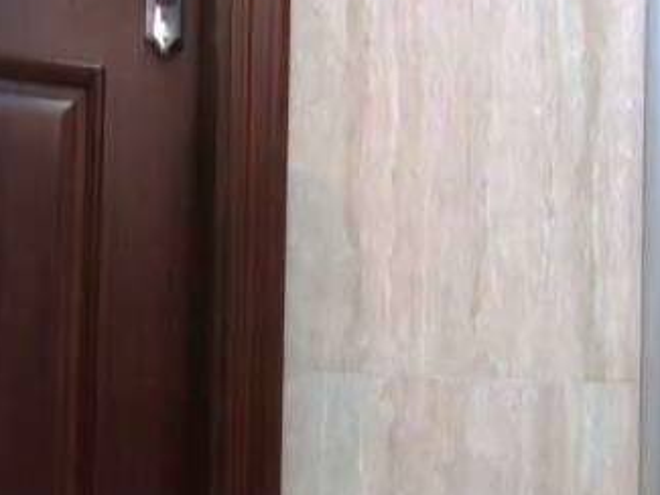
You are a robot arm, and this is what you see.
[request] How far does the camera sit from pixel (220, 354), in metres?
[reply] 0.702 m
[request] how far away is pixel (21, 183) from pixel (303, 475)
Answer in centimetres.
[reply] 40.5 cm
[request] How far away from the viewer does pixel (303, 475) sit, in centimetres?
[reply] 71.7 cm
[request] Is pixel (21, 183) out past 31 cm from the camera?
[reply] yep
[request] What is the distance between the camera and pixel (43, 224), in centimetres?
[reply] 72.9 cm
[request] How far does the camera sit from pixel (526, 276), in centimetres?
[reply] 83.6 cm
